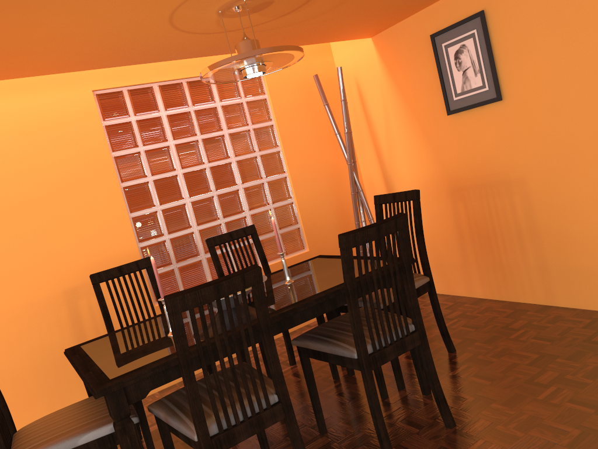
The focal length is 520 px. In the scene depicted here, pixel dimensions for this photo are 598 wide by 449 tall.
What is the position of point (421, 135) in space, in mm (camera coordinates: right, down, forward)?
(753, -542, 3174)

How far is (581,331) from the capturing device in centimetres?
235

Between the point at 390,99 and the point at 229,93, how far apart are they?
1.03m

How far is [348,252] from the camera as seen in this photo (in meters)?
1.63

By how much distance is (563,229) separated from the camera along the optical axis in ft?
8.41

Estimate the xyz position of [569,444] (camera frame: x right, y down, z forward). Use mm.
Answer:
(840, 682, 1610)

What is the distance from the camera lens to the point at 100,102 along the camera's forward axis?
287 cm

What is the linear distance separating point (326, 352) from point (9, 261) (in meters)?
1.75

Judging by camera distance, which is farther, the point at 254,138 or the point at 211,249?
the point at 254,138

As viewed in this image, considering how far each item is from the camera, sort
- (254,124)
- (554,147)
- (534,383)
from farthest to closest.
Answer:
(254,124) > (554,147) > (534,383)

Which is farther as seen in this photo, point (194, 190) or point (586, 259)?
point (194, 190)

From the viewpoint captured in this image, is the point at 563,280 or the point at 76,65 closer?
the point at 76,65

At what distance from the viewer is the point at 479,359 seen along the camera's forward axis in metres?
2.34

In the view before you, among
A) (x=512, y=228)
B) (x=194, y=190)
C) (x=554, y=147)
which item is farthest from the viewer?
(x=194, y=190)

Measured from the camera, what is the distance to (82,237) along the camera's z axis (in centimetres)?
278

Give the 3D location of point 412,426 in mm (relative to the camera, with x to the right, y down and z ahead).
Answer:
(424, 753, 1933)

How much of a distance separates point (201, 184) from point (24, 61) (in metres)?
1.26

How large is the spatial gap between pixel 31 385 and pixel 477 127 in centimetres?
270

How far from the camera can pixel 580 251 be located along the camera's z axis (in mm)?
2521

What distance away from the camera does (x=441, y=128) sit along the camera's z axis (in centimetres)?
303

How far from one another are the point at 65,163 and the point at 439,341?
2.17 meters

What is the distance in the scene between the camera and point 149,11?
6.17ft

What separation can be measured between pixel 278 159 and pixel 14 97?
1545mm
